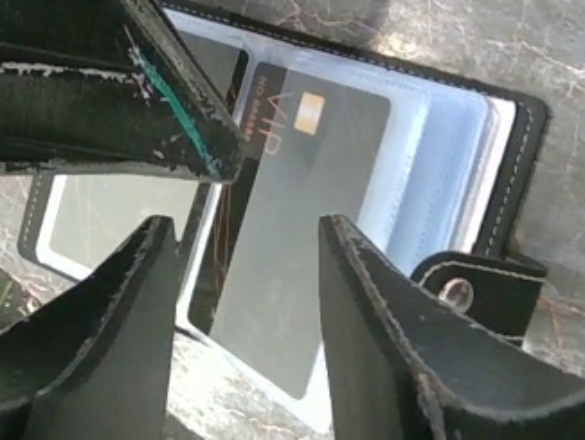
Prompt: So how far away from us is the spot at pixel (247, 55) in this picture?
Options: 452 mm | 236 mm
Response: 236 mm

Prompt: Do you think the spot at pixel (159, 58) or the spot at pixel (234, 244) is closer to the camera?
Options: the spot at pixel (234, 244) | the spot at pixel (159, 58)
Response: the spot at pixel (159, 58)

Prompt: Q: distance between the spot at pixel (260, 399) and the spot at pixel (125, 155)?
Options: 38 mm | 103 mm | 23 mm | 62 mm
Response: 103 mm

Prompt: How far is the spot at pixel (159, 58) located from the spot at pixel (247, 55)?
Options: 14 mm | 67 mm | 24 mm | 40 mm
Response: 67 mm

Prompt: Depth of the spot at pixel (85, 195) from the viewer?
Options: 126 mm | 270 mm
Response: 270 mm

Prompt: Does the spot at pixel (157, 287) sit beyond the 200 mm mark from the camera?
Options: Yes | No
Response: No

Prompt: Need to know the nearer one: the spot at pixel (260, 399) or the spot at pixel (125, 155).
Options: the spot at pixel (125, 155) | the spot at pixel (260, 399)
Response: the spot at pixel (125, 155)

